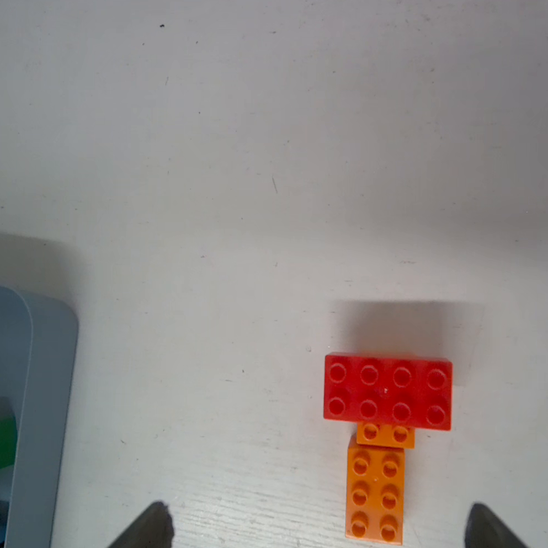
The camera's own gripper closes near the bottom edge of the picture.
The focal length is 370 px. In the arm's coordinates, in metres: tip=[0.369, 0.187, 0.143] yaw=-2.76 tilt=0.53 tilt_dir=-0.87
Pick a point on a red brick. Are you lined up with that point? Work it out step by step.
Red brick: pixel (386, 391)
Going straight down, the gripper lands at: (346, 425)
Error right in the picture ≈ 0.021 m
Error up in the picture ≈ 0.017 m
Picture right, in the arm's axes = (cos(yaw), sin(yaw)) = (cos(-2.76), sin(-2.76)) = (-0.928, -0.372)
Picture up, in the arm's axes = (-sin(yaw), cos(yaw)) = (0.372, -0.928)
Move = error right · picture right + error up · picture up = 0.021 · (-0.928, -0.372) + 0.017 · (0.372, -0.928) = (-0.013, -0.024) m
New position = tip + move = (0.369, 0.187) + (-0.013, -0.024) = (0.356, 0.163) m
Length of the move = √((-0.013)² + (-0.024)²) = 0.027 m
Lined up (within 0.02 m)? 0.027 ≥ 0.02, so no
